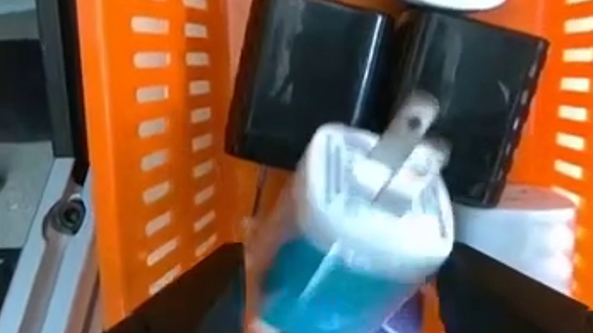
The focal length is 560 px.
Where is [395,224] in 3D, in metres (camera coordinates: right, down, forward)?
(0.018, 0.010, 0.098)

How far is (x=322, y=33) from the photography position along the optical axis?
11.8cm

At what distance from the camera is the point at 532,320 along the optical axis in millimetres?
72

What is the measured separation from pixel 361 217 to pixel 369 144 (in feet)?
0.05

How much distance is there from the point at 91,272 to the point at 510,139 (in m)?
0.11

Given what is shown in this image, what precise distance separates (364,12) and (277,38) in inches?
0.76

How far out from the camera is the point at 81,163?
164 millimetres

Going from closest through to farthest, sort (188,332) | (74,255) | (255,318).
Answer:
(188,332), (255,318), (74,255)

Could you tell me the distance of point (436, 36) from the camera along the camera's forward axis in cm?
11.5

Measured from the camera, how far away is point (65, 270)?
0.15 metres

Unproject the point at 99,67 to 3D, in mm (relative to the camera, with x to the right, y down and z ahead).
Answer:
(-36, -18, 101)

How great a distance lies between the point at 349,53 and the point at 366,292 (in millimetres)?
50

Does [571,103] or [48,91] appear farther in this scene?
[48,91]

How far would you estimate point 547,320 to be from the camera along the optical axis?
0.237 feet

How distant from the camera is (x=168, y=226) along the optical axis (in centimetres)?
12.7

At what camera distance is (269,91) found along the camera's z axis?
0.401 feet

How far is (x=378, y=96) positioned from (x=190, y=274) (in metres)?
0.06

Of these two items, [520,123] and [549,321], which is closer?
[549,321]

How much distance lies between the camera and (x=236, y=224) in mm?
162

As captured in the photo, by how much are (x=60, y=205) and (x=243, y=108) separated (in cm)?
6.8

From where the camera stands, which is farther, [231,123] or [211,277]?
[231,123]

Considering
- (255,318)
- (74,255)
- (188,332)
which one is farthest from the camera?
(74,255)

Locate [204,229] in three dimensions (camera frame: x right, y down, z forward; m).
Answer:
(-0.024, 0.017, 0.146)
